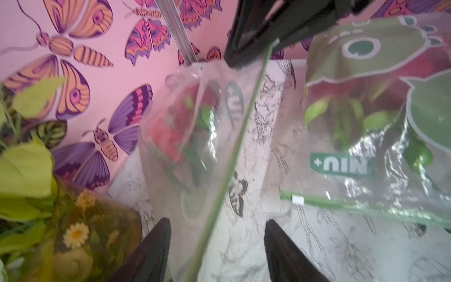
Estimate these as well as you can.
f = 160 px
Lateral shift needed to align the end effector with the green zip strip at (401, 214)? A rough figure will do. Use a full sentence. -> Centering the tool tip on the green zip strip at (401, 214) calls for a sideways translation of 20 cm to the right.
Would moving the gripper 2 cm in its pointing direction leave it still before the green zip strip at (401, 214)? Yes or no? -> Yes
